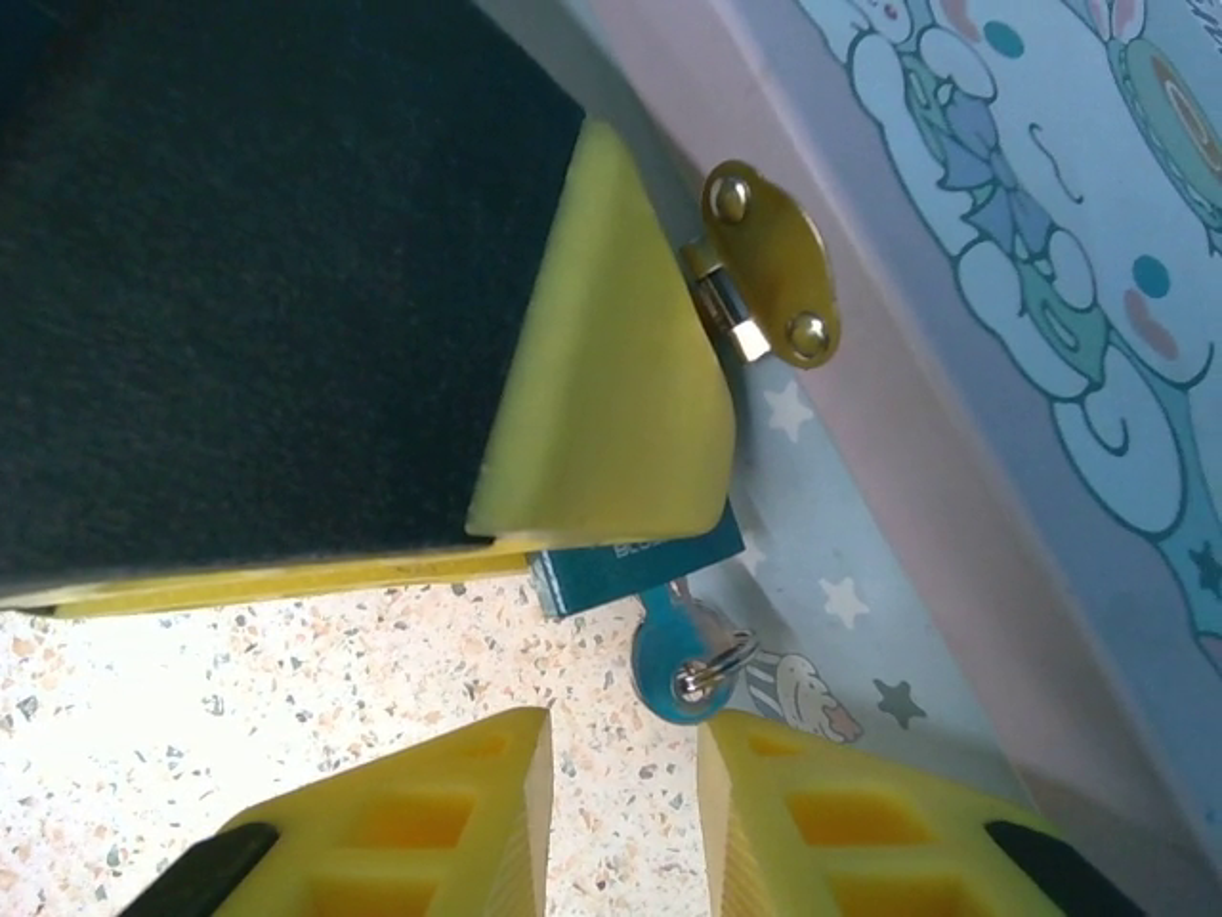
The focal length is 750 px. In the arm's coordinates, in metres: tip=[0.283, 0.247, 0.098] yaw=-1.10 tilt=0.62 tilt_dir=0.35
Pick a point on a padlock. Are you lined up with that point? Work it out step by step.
Padlock: pixel (634, 566)
Going straight down, the gripper lands at: (593, 667)
Gap right in the picture: about 0.000 m
Gap up in the picture: about 0.021 m
Picture right, in the arm's axes = (cos(yaw), sin(yaw)) = (cos(-1.10), sin(-1.10)) = (0.454, -0.891)
Picture up, in the arm's axes = (-sin(yaw), cos(yaw)) = (0.891, 0.454)
Move = gap right * picture right + gap up * picture up = 0.000 * (0.454, -0.891) + 0.021 * (0.891, 0.454) = (0.019, 0.010) m
Target = tip + move = (0.283, 0.247) + (0.019, 0.010) = (0.302, 0.257) m
Distance to move = sqrt(0.019^2 + 0.010^2) = 0.021 m
Lined up (within 0.02 m)? 0.021 >= 0.02, so no
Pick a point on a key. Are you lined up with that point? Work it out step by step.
Key: pixel (682, 673)
Going straight down, the gripper lands at: (593, 667)
Gap right in the picture: about 0.007 m
Gap up in the picture: about 0.009 m
Picture right, in the arm's axes = (cos(yaw), sin(yaw)) = (cos(-1.10), sin(-1.10)) = (0.454, -0.891)
Picture up, in the arm's axes = (-sin(yaw), cos(yaw)) = (0.891, 0.454)
Move = gap right * picture right + gap up * picture up = 0.007 * (0.454, -0.891) + 0.009 * (0.891, 0.454) = (0.011, -0.002) m
Target = tip + move = (0.283, 0.247) + (0.011, -0.002) = (0.294, 0.245) m
Distance to move = sqrt(0.011^2 + (-0.002)^2) = 0.011 m
Lined up (within 0.02 m)? 0.011 < 0.02, so yes
